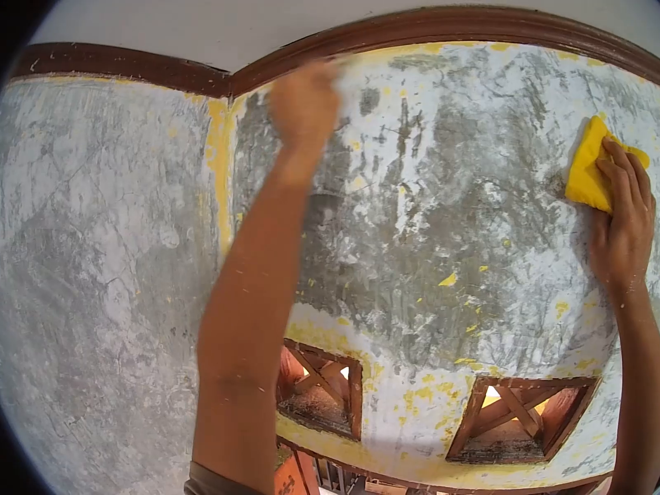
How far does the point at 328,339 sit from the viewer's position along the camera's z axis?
0.34m

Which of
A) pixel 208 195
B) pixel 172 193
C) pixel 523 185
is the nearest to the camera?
pixel 523 185

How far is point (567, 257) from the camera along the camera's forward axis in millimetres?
176

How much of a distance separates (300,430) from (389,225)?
1.499 ft

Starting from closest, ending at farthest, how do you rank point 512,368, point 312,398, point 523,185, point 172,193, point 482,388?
1. point 523,185
2. point 512,368
3. point 482,388
4. point 172,193
5. point 312,398

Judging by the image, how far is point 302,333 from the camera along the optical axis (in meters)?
0.37

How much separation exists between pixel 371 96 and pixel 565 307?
332 millimetres

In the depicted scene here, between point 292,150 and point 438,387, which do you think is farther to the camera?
point 438,387

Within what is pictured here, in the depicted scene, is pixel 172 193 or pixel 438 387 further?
pixel 172 193

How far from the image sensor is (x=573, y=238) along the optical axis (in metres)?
0.17

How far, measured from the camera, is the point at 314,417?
1.341ft

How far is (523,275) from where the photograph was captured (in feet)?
0.68

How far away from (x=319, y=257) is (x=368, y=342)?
0.13m

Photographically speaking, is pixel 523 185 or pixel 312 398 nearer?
pixel 523 185

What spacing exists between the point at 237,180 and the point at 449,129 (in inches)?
12.64

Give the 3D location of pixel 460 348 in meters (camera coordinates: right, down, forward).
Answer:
(0.150, 0.119, 0.251)

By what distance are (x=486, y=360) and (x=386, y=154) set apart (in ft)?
0.88

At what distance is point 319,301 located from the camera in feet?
1.11

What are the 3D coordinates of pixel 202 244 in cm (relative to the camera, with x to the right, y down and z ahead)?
(-20.6, -0.6, 37.2)

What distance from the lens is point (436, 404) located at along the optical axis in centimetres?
27.5

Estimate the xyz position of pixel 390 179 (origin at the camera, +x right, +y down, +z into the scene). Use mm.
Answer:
(66, -75, 267)

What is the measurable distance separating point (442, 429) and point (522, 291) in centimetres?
23.7

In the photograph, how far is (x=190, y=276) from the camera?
1.158 ft
